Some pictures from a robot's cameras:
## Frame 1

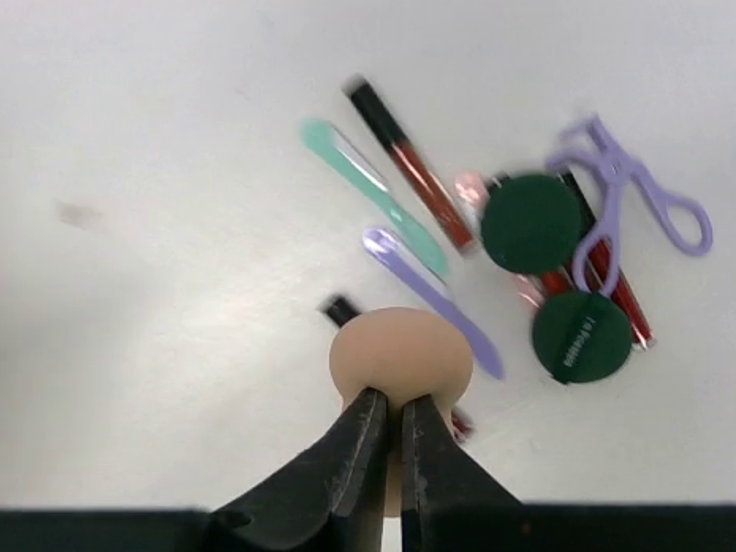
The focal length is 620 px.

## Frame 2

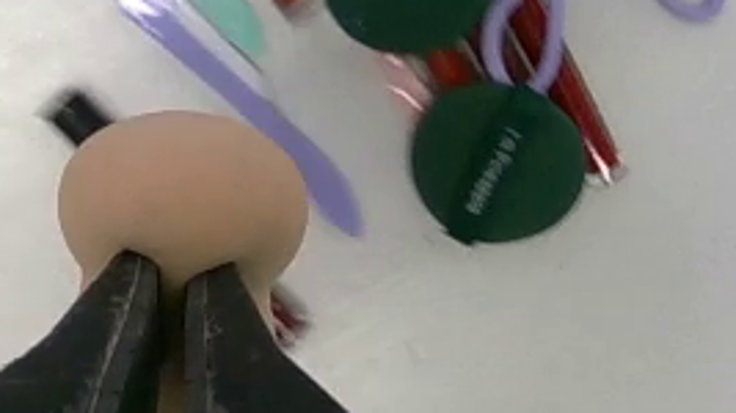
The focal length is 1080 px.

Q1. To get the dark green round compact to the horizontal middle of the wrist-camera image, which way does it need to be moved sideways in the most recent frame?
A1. left

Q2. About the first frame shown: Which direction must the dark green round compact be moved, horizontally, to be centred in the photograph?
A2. left

